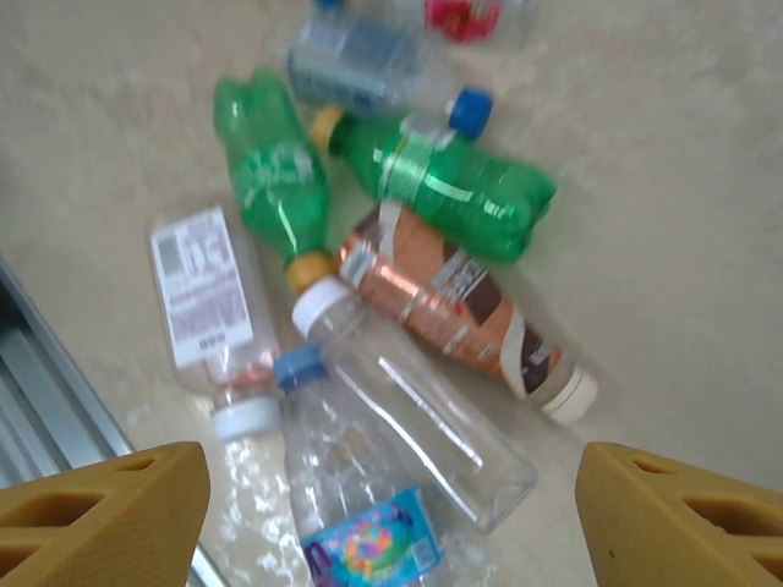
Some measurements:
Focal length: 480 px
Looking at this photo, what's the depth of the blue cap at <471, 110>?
approx. 31.0 centimetres
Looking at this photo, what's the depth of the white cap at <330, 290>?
approx. 27.9 centimetres
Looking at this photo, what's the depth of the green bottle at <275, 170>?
approx. 29.3 centimetres
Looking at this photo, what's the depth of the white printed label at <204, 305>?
approx. 29.7 centimetres
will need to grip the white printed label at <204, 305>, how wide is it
approx. 5.3 centimetres
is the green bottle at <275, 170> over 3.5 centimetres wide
yep
